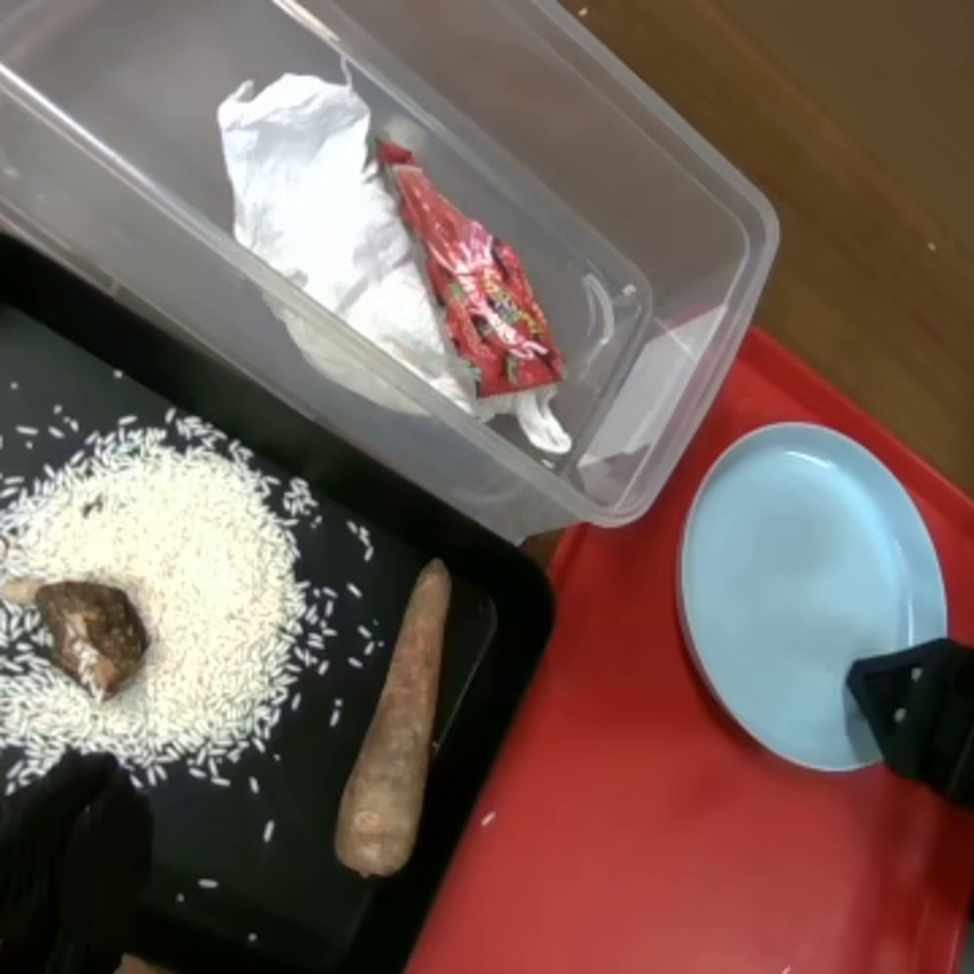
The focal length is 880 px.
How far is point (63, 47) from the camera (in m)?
0.368
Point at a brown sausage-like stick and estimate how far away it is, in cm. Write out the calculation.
Location: (388, 780)
Opposite edges: (370, 876), (415, 584)
Apparent size = √((415 - 370)² + (876 - 584)²) = 295 px
Physical size ≈ 11.4 cm
Distance = focal length × physical size / apparent size = 880 × 11.4 / 295 = 34.0 cm
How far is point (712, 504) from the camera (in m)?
0.464
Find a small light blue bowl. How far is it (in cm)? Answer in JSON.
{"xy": [810, 558], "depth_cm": 48.8}
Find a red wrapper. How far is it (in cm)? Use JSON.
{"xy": [496, 323], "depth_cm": 39.8}
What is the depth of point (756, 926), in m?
0.421
